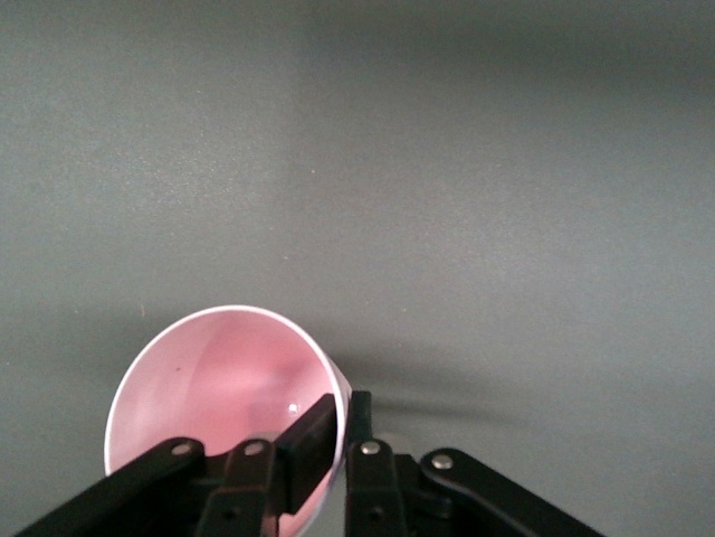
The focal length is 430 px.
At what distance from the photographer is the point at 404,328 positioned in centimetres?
22.1

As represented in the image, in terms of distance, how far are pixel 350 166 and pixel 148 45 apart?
0.406 feet

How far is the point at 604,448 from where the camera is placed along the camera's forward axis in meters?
0.220

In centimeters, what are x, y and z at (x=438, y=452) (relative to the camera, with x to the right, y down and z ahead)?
(2.0, 4.8, 11.3)

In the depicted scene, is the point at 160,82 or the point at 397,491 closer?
the point at 397,491

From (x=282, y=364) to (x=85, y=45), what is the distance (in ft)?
0.640

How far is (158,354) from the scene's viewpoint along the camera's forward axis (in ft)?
0.548

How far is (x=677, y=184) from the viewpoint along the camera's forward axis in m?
0.220

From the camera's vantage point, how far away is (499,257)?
221mm

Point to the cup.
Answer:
(211, 380)

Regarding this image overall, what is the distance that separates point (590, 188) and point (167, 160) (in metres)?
0.219

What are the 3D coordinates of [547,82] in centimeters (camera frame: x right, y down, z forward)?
(9.7, -9.7, 22.1)

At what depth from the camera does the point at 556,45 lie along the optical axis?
0.726 feet

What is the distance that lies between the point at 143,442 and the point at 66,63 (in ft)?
0.648

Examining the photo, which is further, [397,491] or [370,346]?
[370,346]

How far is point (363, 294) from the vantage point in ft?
0.728

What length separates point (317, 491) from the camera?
14.0cm

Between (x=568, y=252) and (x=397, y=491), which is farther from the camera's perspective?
(x=568, y=252)
